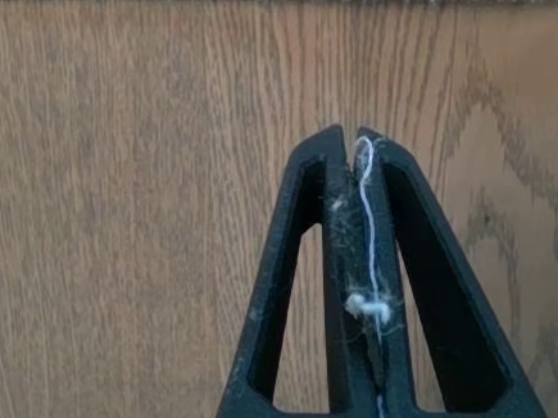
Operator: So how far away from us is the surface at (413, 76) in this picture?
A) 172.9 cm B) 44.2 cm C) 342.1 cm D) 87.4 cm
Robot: B) 44.2 cm
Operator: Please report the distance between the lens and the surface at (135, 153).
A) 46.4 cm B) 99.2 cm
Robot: A) 46.4 cm
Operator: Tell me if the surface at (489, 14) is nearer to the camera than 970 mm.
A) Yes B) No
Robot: A) Yes
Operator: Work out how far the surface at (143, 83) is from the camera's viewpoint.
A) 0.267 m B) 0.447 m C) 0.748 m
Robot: B) 0.447 m
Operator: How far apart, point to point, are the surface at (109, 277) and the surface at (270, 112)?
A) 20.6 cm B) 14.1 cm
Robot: B) 14.1 cm
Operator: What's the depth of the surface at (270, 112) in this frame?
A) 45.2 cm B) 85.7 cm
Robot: A) 45.2 cm
